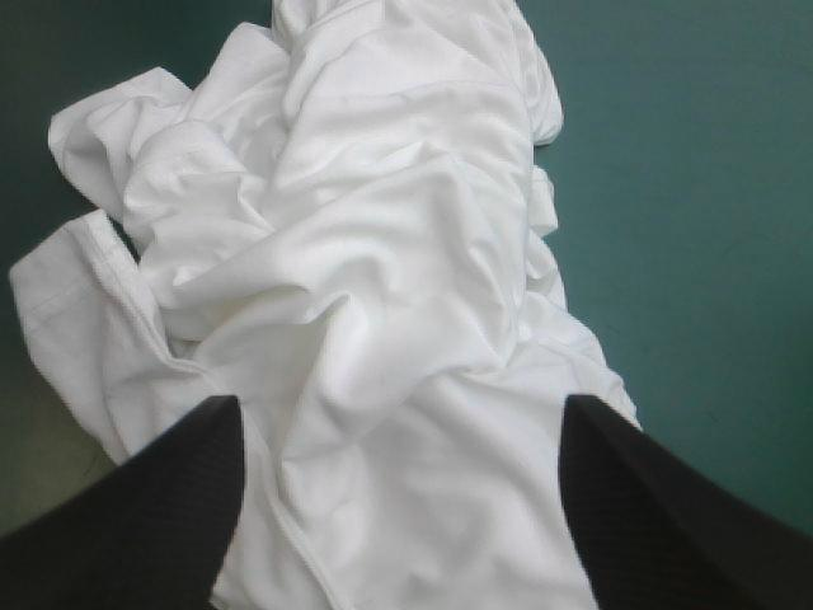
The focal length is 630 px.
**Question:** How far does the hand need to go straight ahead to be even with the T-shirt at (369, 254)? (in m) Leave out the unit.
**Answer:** 0.110

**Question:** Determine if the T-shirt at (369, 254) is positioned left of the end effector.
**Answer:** Yes.

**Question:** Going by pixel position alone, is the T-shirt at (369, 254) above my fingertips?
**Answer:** Yes.

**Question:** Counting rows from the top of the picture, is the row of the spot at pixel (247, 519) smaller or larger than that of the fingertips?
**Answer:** Larger.

